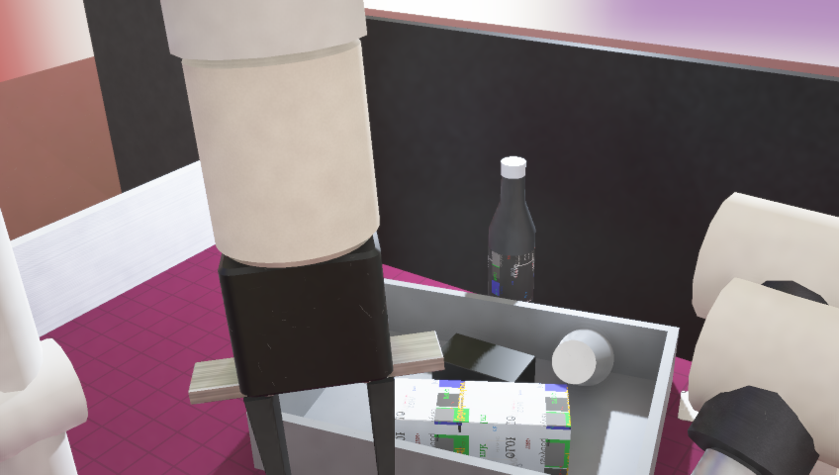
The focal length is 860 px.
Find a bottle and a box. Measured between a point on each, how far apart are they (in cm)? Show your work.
Bottle: pixel (512, 237), depth ≈ 107.6 cm
Box: pixel (488, 421), depth ≈ 87.0 cm
Difference in the image plane ≈ 19.0 cm
Depth difference = 107.6 - 87.0 = 20.6 cm
Distance = √(difference in the image plane² + depth difference²) = √(19.0² + 20.6²) = 28.0 cm
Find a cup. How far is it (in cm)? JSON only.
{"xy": [583, 358], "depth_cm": 93.1}
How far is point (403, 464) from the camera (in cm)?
83.8
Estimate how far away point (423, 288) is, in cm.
110.0
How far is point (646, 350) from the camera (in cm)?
101.9
